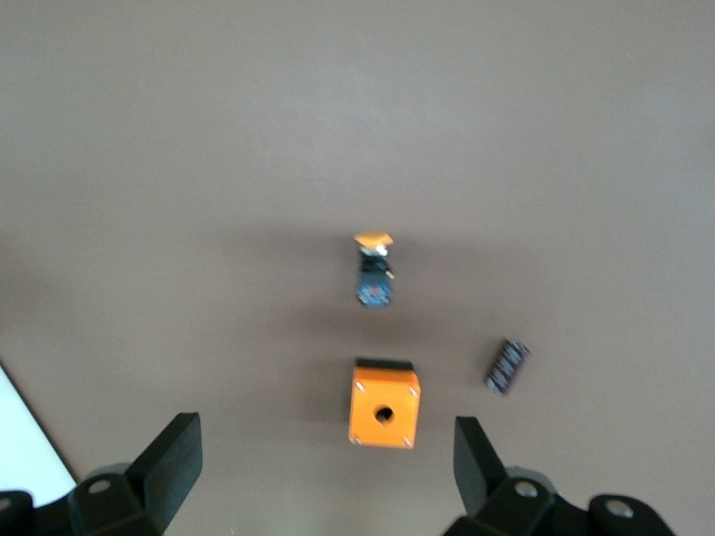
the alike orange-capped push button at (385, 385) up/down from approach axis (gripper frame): 10.3 cm down
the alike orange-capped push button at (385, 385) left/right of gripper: Right
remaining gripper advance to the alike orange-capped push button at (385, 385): 30.0 cm
